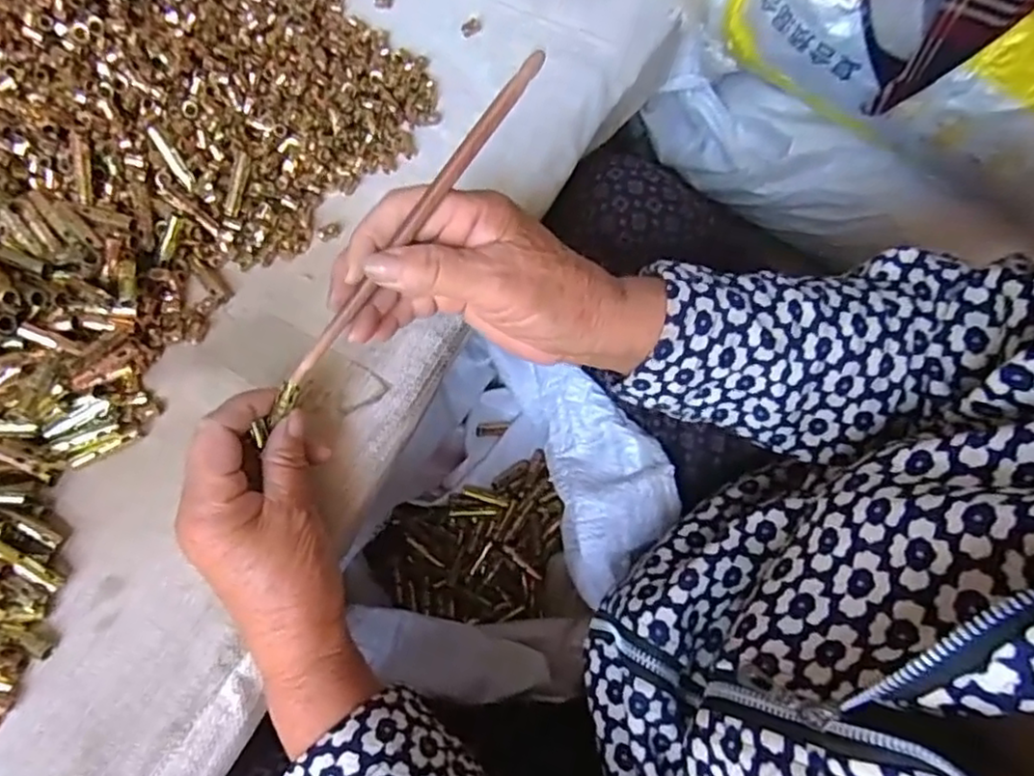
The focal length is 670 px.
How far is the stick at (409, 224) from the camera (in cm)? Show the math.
Edge pixels: (543, 50), (288, 387)
Real size ~ 18.8 cm
Size in the image = sqrt((543 - 288)**2 + (387 - 50)**2) = 423 px
Distance = focal length * real size / size in the image = 670 * 18.8 / 423 = 29.8 cm
